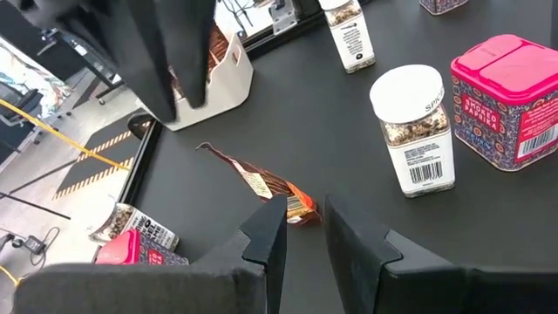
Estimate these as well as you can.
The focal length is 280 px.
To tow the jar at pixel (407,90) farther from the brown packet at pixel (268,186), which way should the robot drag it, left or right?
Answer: right
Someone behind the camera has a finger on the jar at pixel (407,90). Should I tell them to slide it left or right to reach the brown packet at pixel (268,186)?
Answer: left
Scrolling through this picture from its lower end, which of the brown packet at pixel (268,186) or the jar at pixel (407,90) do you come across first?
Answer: the brown packet
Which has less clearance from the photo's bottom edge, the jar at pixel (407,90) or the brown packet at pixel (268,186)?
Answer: the brown packet
